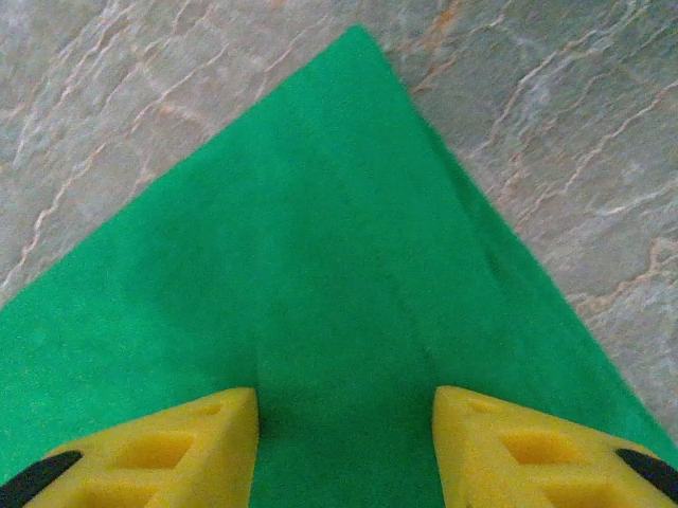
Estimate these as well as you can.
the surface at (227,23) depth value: 9.1 centimetres
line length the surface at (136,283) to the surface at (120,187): 2.2 centimetres
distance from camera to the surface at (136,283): 9.6 centimetres
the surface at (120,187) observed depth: 9.4 centimetres
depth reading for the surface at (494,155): 9.2 centimetres
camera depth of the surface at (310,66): 9.1 centimetres
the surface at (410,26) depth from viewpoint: 9.0 centimetres
